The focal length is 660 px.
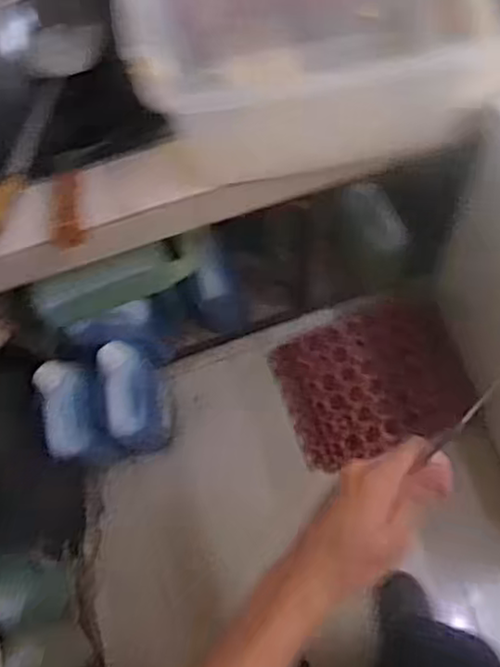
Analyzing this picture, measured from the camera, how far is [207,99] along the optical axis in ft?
2.901

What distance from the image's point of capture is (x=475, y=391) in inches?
59.07

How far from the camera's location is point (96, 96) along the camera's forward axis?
3.824 ft

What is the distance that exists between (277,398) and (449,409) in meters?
0.472

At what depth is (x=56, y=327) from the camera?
1.378 m

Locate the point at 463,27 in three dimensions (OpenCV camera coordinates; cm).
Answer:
(29.2, -41.7, 83.4)

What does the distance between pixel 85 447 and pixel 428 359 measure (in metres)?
0.778

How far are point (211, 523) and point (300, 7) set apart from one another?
1.285 metres

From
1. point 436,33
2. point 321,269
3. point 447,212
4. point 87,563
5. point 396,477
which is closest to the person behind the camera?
point 396,477

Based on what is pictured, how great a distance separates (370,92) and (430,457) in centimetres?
62.0

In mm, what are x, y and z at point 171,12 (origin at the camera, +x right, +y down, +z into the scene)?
(-102, -408, 805)

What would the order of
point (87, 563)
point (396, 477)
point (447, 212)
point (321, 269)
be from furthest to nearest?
1. point (321, 269)
2. point (87, 563)
3. point (447, 212)
4. point (396, 477)

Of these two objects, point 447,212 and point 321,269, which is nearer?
point 447,212

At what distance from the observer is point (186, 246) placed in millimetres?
1526

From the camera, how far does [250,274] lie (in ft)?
5.459

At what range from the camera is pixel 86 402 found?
1.497 m

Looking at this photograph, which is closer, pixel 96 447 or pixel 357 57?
pixel 357 57

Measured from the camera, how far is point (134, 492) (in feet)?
5.439

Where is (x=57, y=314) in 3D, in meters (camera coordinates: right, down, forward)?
(-0.380, -0.044, 1.370)

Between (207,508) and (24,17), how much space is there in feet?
3.930

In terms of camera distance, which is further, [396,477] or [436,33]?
[436,33]

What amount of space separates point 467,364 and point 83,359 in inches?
33.34

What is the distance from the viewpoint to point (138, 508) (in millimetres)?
1665
